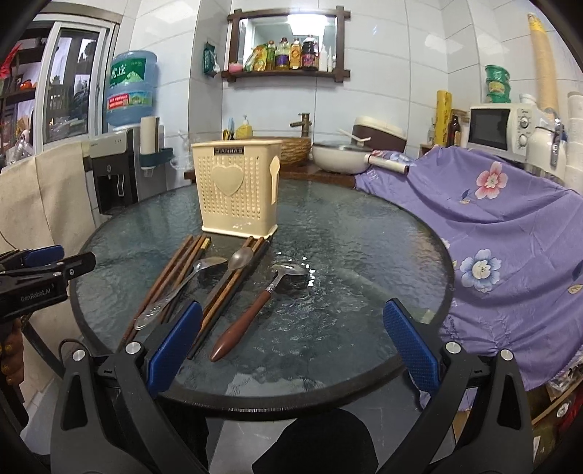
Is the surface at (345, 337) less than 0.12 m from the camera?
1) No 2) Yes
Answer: 1) No
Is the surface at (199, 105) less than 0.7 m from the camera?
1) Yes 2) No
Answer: 2) No
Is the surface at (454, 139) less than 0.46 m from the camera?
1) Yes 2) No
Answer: 2) No
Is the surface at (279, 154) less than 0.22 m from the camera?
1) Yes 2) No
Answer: 2) No
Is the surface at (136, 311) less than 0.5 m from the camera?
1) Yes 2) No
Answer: 1) Yes
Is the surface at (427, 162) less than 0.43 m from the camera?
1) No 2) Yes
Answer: 1) No
